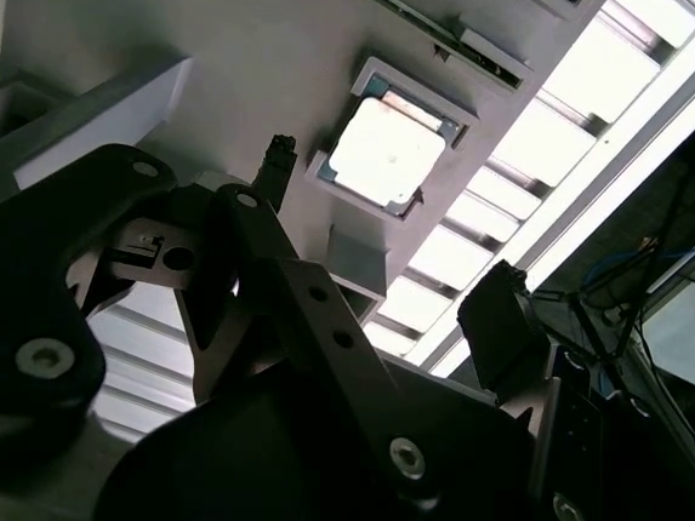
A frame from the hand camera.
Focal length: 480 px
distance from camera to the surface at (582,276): 1.292 m
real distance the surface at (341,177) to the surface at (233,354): 0.144 m
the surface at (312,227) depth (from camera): 0.260 m
